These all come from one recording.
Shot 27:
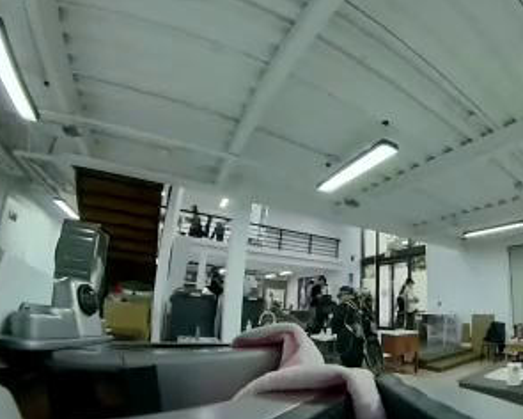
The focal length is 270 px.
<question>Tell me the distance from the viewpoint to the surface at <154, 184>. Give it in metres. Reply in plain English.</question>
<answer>About 4.59 metres.</answer>
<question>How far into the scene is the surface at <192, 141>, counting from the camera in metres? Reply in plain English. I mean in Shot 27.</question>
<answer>I'd say 3.38 metres.</answer>
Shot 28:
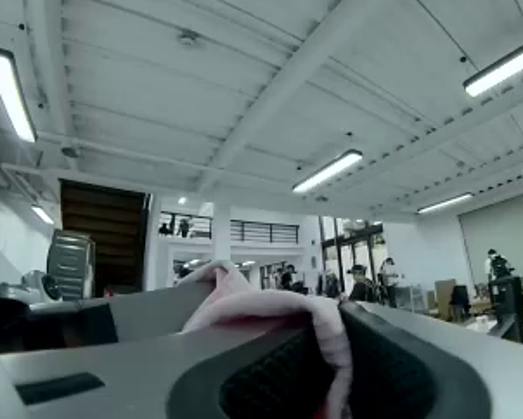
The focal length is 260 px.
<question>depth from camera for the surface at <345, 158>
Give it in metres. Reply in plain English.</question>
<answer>About 2.63 metres from the camera.</answer>
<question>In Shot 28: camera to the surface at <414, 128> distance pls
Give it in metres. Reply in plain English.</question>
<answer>About 2.56 metres from the camera.</answer>
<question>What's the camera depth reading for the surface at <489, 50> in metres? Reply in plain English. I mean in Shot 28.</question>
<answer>The depth is 1.34 metres.</answer>
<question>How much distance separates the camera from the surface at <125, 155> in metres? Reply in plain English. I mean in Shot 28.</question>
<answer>Roughly 3.46 metres from the viewpoint.</answer>
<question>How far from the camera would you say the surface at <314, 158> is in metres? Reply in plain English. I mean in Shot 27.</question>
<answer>Estimated at 3.26 metres.</answer>
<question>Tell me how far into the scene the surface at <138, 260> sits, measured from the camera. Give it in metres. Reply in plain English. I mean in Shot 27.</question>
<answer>The camera is 4.92 metres from the surface at <138, 260>.</answer>
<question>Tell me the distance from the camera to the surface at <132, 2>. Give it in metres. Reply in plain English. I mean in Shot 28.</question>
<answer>Estimated at 1.40 metres.</answer>
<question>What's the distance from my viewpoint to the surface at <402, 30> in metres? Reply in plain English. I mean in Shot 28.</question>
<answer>It's about 1.39 metres away.</answer>
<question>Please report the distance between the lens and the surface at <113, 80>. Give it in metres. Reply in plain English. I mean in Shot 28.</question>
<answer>2.12 metres, roughly.</answer>
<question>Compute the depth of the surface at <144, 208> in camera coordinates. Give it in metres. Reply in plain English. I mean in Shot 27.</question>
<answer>Maybe 4.70 metres.</answer>
